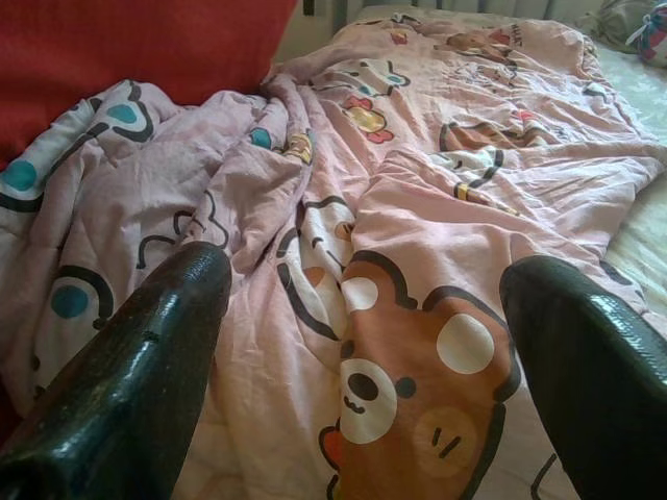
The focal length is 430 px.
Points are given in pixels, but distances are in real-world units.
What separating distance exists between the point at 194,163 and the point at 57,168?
4.43 inches

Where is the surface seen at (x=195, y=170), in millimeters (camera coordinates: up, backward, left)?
(76, -399, 134)

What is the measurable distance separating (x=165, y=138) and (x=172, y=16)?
154 millimetres

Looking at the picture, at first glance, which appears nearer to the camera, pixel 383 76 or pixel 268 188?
pixel 268 188

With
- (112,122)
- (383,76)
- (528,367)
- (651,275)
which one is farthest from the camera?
(383,76)

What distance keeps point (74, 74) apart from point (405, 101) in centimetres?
51.2

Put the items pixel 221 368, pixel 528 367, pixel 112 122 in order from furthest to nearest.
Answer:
pixel 112 122 → pixel 221 368 → pixel 528 367

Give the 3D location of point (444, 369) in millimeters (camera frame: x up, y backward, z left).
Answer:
(-87, -301, -79)

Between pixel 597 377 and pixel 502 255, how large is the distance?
293 millimetres

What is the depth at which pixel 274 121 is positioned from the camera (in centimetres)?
50.4

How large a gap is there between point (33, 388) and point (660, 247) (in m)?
0.677

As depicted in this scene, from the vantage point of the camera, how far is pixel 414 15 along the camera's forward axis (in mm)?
1292

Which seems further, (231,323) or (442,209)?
(442,209)

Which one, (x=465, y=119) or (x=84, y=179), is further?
(x=465, y=119)

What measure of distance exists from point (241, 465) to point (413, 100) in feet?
2.091

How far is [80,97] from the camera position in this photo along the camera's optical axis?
15.61 inches

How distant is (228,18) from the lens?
54.8 centimetres

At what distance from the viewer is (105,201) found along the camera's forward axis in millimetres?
349

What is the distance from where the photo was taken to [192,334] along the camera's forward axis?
77 mm

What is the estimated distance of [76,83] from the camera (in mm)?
381

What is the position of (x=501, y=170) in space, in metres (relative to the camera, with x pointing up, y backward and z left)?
(0.103, -0.541, -0.217)

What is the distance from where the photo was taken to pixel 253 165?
16.60 inches

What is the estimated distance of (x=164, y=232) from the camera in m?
0.366
